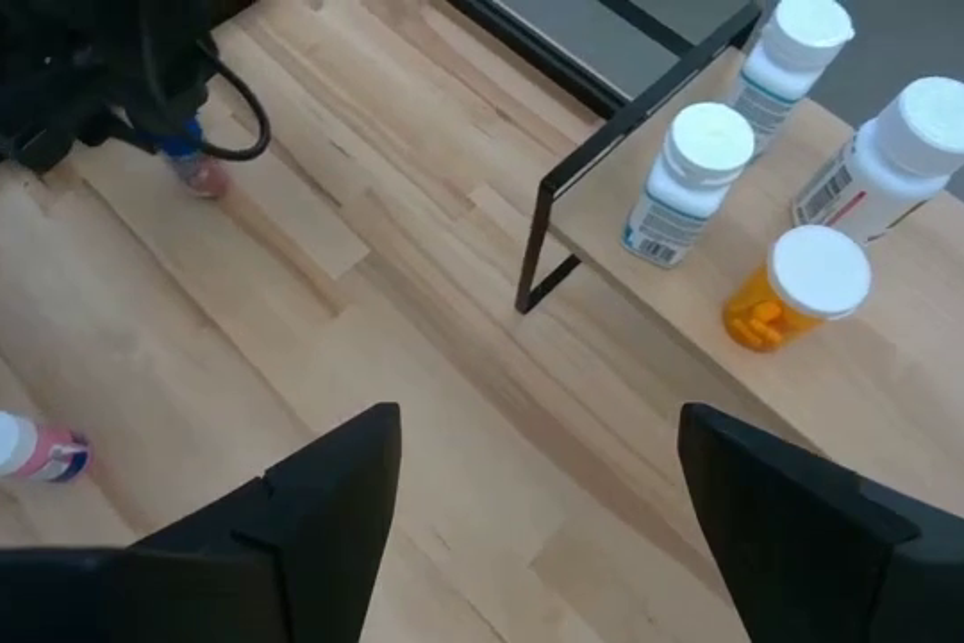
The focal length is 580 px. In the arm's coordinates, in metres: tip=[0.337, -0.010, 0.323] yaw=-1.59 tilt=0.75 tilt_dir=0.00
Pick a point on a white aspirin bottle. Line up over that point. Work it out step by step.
White aspirin bottle: at (807, 33)
Where the gripper would land: (512, 527)
Gap right in the image ≈ 0.149 m
Gap up in the image ≈ 0.227 m
Image right, in the arm's axes = (cos(yaw), sin(yaw)) = (cos(-1.59), sin(-1.59)) = (-0.019, -1.000)
Image up, in the arm's axes = (-sin(yaw), cos(yaw)) = (1.000, -0.019)
Move = gap right × image right + gap up × image up = 0.149 × (-0.019, -1.000) + 0.227 × (1.000, -0.019) = (0.224, -0.153) m
Target = tip + move = (0.337, -0.010) + (0.224, -0.153) = (0.561, -0.163) m
Distance to move = √(0.224² + (-0.153)²) = 0.271 m
Lined up before the move (within 0.02 m)? 0.271 ≥ 0.02, so no
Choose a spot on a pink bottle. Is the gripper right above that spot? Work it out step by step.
Pink bottle: at (6, 447)
Where the gripper would land: (512, 527)
Gap right in the image ≈ -0.319 m
Gap up in the image ≈ 0.040 m
Image right, in the arm's axes = (cos(yaw), sin(yaw)) = (cos(-1.59), sin(-1.59)) = (-0.019, -1.000)
Image up, in the arm's axes = (-sin(yaw), cos(yaw)) = (1.000, -0.019)
Move = gap right × image right + gap up × image up = -0.319 × (-0.019, -1.000) + 0.040 × (1.000, -0.019) = (0.046, 0.318) m
Target = tip + move = (0.337, -0.010) + (0.046, 0.318) = (0.383, 0.308) m
Distance to move = √(0.046² + 0.318²) = 0.321 m
Lined up (within 0.02 m)? 0.321 ≥ 0.02, so no
